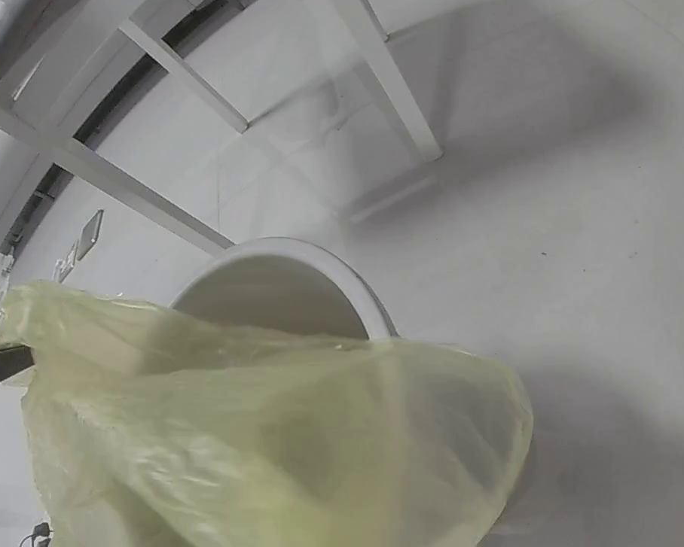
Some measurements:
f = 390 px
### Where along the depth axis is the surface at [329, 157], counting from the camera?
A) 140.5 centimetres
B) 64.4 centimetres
B) 64.4 centimetres

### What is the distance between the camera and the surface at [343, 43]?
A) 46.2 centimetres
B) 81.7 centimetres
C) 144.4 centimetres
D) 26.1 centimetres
B) 81.7 centimetres

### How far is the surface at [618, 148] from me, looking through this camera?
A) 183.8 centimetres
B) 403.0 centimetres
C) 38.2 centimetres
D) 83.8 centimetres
C) 38.2 centimetres

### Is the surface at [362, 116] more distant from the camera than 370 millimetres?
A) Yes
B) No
A) Yes

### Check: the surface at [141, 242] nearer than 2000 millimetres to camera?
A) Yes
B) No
A) Yes

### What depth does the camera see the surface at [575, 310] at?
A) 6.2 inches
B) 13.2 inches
B) 13.2 inches

